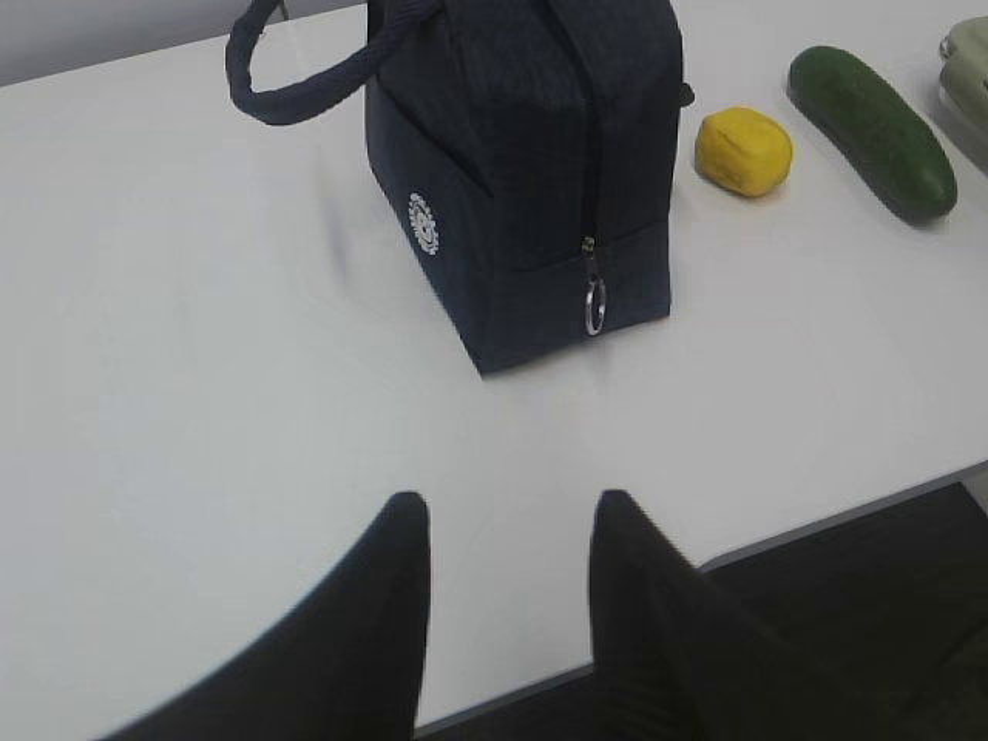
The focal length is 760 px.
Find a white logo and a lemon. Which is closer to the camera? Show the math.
White logo: at (420, 215), depth ≈ 45.6 cm
Lemon: at (743, 147), depth ≈ 51.2 cm
Depths: 45.6 < 51.2
Closer: white logo
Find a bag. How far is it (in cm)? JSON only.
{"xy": [522, 116], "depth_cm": 33.8}
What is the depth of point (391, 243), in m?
0.525
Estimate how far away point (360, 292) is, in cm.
50.1
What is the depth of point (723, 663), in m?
0.073
